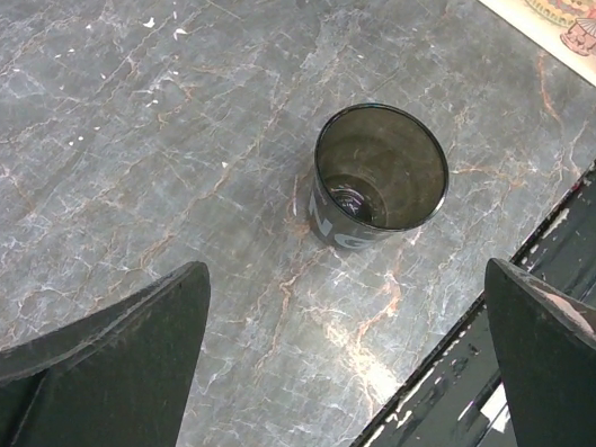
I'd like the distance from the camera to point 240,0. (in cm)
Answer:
44.0 centimeters
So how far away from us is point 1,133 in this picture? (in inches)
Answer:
14.3 inches
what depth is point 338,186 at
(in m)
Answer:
0.390 meters
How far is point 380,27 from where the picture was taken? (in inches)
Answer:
18.1 inches
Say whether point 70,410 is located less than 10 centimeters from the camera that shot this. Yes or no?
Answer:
yes
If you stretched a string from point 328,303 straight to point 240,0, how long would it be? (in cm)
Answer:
28.2 centimeters
